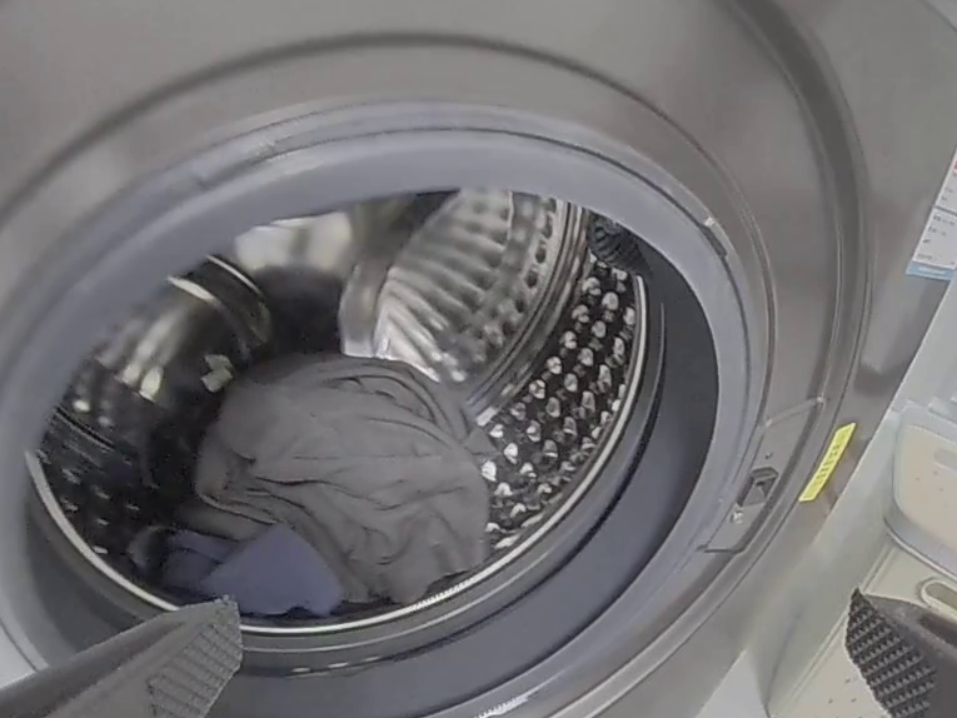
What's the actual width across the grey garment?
roughly 17.4 cm
